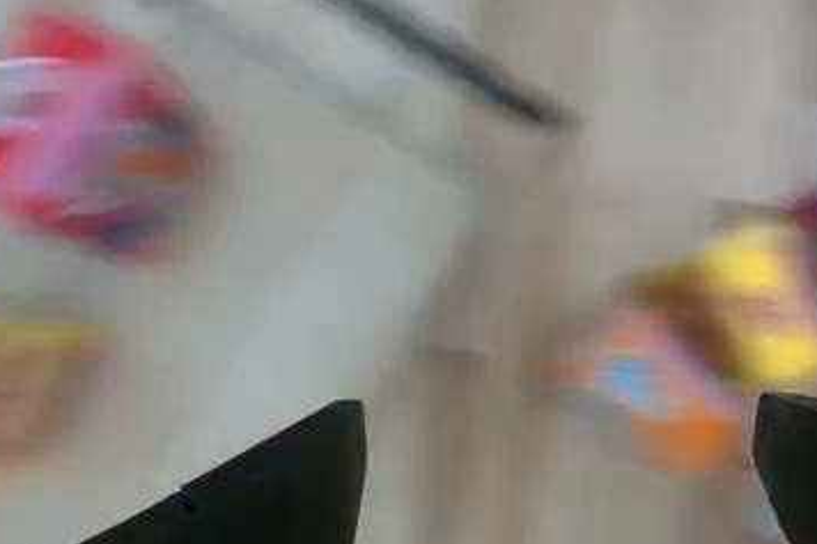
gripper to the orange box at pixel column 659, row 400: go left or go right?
I'd say right.
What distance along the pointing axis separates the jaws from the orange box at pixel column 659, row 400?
Approx. 7.9 in.
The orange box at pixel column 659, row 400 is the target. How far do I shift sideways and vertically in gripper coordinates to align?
Go 2.5 in right and 3.9 in down.
